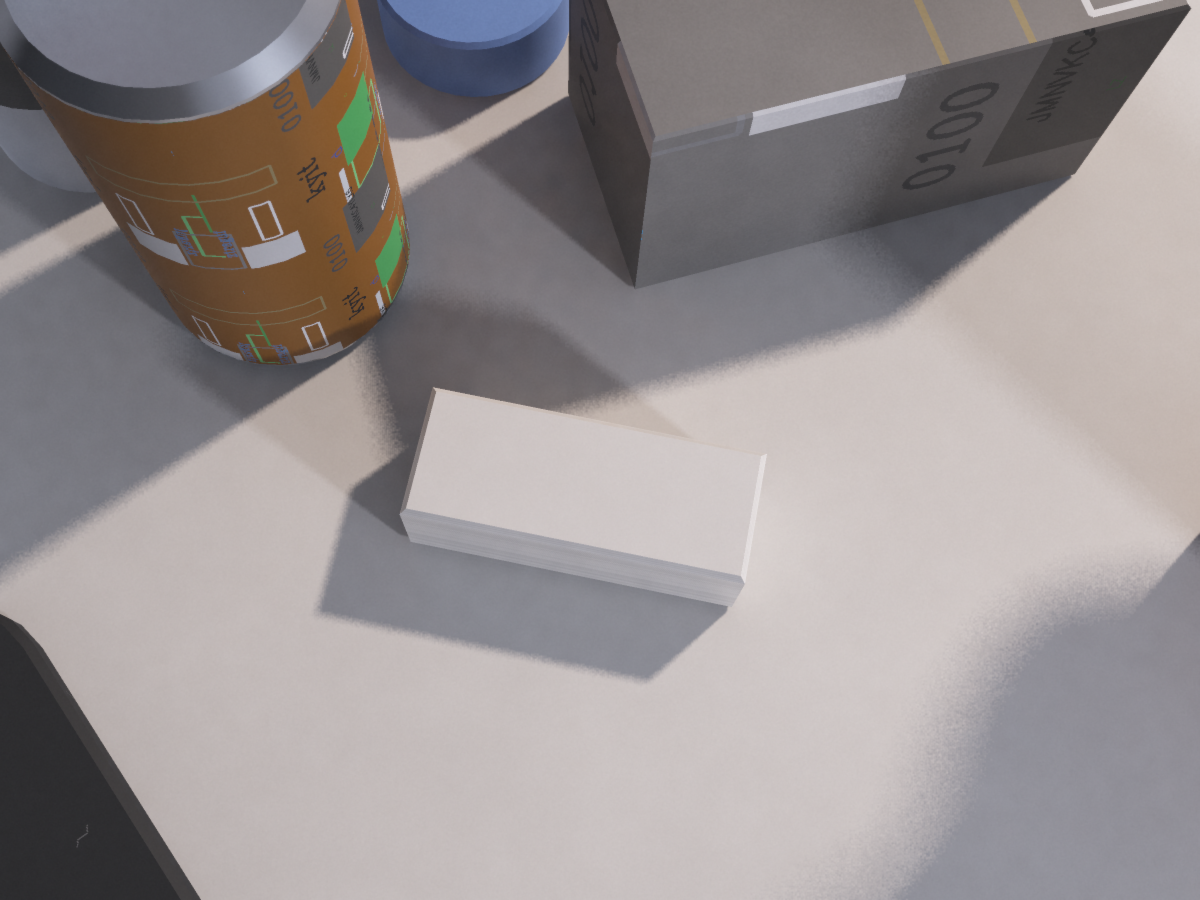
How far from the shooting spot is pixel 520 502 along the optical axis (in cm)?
31.0

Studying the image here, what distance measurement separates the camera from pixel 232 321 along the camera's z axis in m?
0.319

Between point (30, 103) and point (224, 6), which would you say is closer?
point (224, 6)

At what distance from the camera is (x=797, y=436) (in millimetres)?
347

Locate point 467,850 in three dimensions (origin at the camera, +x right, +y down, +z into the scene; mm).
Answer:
(-31, 94, 311)

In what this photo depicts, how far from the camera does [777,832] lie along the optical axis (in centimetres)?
31.5

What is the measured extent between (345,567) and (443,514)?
39 millimetres

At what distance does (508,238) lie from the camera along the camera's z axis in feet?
1.192

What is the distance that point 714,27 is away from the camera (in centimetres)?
29.9

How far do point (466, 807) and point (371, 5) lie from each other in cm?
22.8

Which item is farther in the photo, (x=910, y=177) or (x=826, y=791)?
(x=910, y=177)

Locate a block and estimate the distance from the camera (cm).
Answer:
[584, 497], 31.1 cm

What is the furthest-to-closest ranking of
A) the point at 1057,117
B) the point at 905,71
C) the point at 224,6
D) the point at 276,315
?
the point at 1057,117, the point at 276,315, the point at 905,71, the point at 224,6

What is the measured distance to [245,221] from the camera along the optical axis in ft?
0.900

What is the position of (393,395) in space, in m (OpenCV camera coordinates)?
(-0.054, -0.014, 0.348)

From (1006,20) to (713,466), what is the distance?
121mm

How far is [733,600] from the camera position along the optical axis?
32.4 cm

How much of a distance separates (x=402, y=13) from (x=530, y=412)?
120mm
